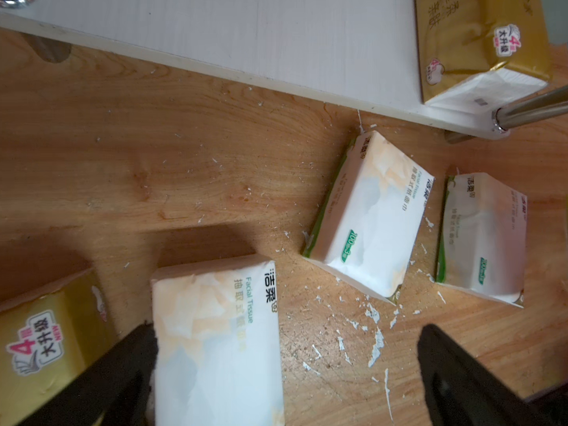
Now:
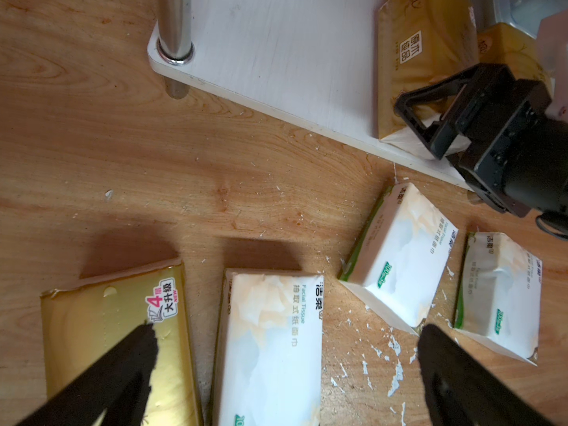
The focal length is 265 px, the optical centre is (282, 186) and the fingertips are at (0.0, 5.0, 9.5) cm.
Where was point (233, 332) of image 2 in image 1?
[161, 351]
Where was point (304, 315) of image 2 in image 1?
[252, 312]
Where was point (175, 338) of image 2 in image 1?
[63, 386]
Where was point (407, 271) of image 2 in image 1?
[376, 237]
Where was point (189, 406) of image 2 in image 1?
out of view
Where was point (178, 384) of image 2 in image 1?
out of view
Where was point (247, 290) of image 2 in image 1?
[172, 298]
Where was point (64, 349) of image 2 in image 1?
out of view
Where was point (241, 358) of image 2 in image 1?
[174, 381]
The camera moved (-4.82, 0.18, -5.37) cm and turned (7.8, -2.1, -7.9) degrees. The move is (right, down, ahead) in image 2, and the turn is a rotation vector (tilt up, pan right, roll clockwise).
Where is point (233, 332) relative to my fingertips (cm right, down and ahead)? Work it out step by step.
Match in image 1: (161, 351)
Lens distortion: small
Without the rotation = (161, 351) rotated by (-7.8, 2.1, 7.9) degrees = (136, 382)
Disparity in x = 136 - 233 = -97 px
Pixels from centre = 136 - 282 = -146 px
Depth = (focal length · move right - pixels from centre · move ahead) / disparity = (265 · (-4.82) - (-146) · (-5.37)) / (-97) = (-1277.3 - 784.02) / (-97) = -2061.32 / (-97) = 21.3 cm
Right of the camera ≈ -3.9 cm
Down from the camera ≈ 11.0 cm
Offset = (right, down, depth) - fingertips = (-3.9, 11.0, 21.3) - (0.0, 5.0, 9.5) = (-3.9, 6.0, 11.8) cm
Between the fingers? no
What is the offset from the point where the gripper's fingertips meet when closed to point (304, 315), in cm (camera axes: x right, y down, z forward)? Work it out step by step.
Match in image 1: (252, 312)
Lens distortion: small
Without the rotation = (252, 312) rotated by (-7.8, 2.1, 7.9) degrees = (239, 353)
Disparity in x = 239 - 304 = -65 px
Pixels from centre = 239 - 282 = -43 px
Depth = (focal length · move right - pixels from centre · move ahead) / disparity = (265 · (-4.82) - (-43) · (-5.37)) / (-65) = (-1277.3 - 230.91) / (-65) = -1508.21 / (-65) = 23.2 cm
Right of the camera ≈ 2.0 cm
Down from the camera ≈ 10.5 cm
Offset = (right, down, depth) - fingertips = (2.0, 10.5, 23.2) - (0.0, 5.0, 9.5) = (2.0, 5.5, 13.7) cm
Between the fingers? no
